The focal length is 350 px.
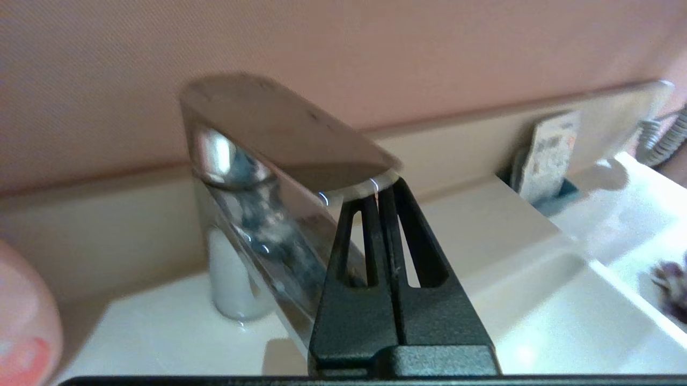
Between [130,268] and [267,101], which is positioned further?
[130,268]

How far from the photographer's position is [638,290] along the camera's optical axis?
0.343 m

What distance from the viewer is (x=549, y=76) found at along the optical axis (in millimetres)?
335

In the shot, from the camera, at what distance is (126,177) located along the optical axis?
0.197m

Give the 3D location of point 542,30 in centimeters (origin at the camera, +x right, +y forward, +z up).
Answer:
(16.5, 28.7, 14.1)

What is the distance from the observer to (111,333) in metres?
0.209

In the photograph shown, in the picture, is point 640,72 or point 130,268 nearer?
point 130,268

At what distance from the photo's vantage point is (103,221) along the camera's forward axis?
0.646 ft

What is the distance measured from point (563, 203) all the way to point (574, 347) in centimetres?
18.6

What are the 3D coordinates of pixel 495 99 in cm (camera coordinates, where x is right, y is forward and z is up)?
(13.8, 31.8, 9.2)

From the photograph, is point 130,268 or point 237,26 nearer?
point 237,26

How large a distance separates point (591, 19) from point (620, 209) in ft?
0.835

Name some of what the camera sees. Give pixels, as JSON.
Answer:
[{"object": "chrome faucet", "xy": [279, 176]}]

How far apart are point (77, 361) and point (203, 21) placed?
20.0 centimetres

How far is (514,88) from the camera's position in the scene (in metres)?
0.321

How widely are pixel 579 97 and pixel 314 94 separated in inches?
12.75

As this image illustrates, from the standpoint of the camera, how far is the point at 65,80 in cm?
15.5

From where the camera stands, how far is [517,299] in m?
0.288
